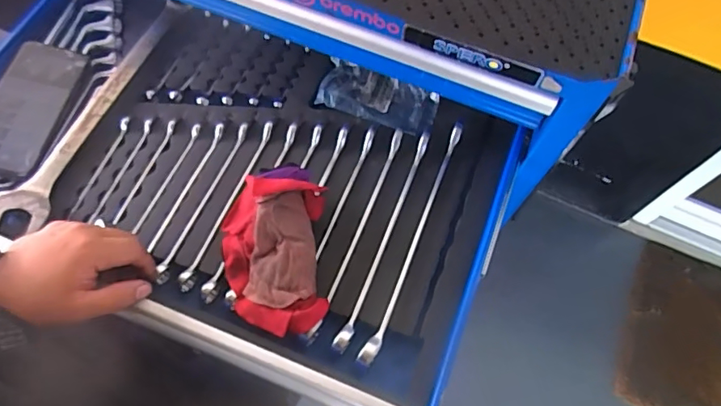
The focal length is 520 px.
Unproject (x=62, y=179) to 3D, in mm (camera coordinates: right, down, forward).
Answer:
(-313, -24, 550)

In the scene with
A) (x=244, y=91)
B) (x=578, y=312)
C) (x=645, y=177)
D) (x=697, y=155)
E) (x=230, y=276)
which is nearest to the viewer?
(x=230, y=276)

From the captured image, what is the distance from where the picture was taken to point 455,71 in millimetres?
505

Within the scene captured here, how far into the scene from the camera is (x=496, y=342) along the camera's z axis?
143.1cm

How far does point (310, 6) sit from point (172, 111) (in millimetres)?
210

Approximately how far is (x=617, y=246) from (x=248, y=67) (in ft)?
3.786

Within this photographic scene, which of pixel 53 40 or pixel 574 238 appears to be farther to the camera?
pixel 574 238

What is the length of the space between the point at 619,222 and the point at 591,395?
457mm

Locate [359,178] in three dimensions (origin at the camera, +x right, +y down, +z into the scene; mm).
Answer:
(-1, -27, 571)

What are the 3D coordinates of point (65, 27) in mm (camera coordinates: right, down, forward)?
(-361, -215, 640)

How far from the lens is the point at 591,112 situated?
48.4 centimetres

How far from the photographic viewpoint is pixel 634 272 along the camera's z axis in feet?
4.480

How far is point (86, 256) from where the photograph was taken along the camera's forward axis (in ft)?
1.436

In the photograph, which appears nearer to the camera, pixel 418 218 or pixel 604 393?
pixel 418 218

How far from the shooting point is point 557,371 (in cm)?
137.2

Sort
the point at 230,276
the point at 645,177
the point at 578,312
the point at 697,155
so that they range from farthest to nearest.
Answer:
the point at 578,312
the point at 645,177
the point at 697,155
the point at 230,276

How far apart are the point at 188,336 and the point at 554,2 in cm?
44.6

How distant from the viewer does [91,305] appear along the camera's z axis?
43.8cm

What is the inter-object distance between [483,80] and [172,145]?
340mm

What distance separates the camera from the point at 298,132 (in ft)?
1.931

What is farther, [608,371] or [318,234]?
[608,371]

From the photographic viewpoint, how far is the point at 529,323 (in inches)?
55.54

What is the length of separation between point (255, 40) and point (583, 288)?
1102mm
